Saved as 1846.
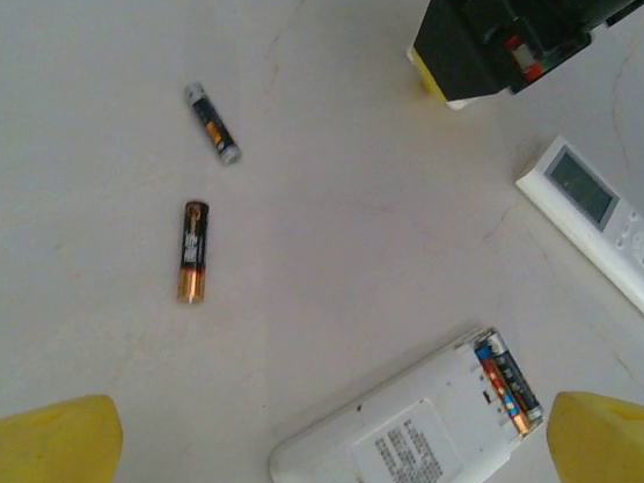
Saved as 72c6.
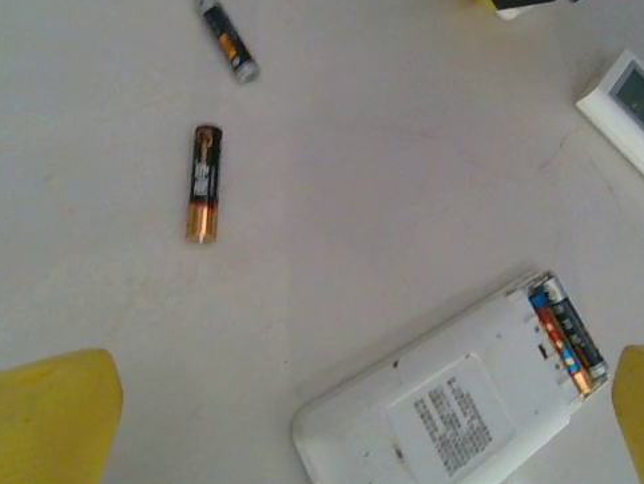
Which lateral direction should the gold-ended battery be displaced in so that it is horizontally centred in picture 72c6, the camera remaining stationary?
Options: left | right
right

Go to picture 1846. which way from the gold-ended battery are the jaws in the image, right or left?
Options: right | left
right

